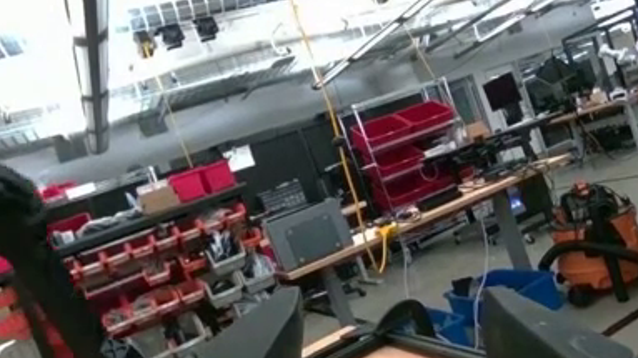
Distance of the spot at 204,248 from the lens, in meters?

I'd estimate 2.367m.

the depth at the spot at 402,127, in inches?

The depth is 227.3in.

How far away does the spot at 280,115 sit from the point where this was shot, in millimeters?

I'd say 5584mm.

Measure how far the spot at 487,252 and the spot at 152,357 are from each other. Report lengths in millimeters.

Roughly 2888mm.

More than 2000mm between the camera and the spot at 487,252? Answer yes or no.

Yes.

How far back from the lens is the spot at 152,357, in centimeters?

Estimated at 226.0cm.

